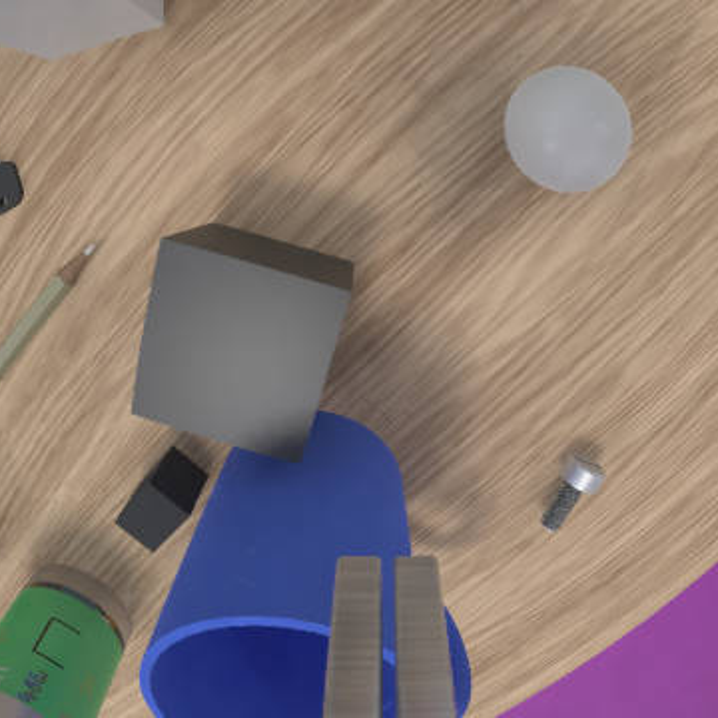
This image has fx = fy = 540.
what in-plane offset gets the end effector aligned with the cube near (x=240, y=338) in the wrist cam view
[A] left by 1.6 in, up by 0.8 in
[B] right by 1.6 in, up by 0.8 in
[A]
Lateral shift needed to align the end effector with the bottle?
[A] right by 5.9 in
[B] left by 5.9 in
[B]
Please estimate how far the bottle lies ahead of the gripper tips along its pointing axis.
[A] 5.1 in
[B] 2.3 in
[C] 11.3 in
[B]
